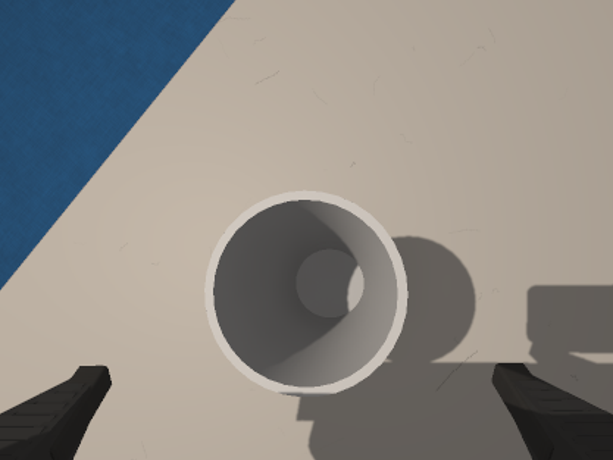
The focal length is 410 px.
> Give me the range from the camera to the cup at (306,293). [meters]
It's about 0.237 m away.
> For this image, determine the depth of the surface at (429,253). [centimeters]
About 23.4 cm.
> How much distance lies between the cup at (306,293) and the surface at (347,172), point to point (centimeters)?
Close to 7.6 cm.
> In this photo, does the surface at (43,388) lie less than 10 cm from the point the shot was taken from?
No.
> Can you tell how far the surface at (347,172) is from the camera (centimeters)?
About 24.6 cm.
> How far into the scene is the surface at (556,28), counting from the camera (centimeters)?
Maybe 23.8 cm.
